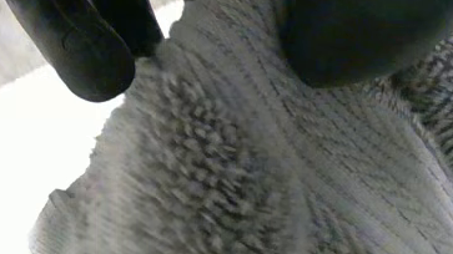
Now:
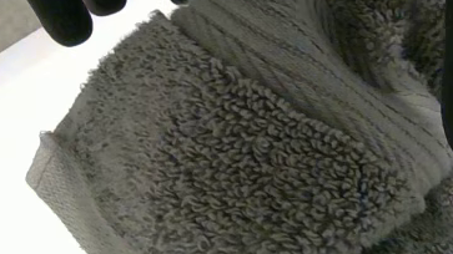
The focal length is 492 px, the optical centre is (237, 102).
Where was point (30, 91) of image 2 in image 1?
[8, 146]
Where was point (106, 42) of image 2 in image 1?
hidden
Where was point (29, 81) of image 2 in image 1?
[8, 134]
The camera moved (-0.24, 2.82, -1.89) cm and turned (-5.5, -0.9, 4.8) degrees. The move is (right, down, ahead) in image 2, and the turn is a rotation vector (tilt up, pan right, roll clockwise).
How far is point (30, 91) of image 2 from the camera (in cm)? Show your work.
Same point in image 1: (8, 146)
Lens distortion: small
Without the rotation = (8, 146) rotated by (5.5, 0.9, -4.8) degrees = (21, 117)
Disparity in y = 117 - 91 = 26 px
Pixels from centre = 117 - 102 = 15 px
Depth = (focal length * move down - pixels from centre * move ahead) / disparity = (492 * 2.82 - 15 * (-1.89)) / 26 = (1387.44 - (-28.35)) / 26 = 1415.79 / 26 = 54.5 cm
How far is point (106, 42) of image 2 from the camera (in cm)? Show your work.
Same point in image 1: hidden, so can't triangulate
Depth: about 55.9 cm
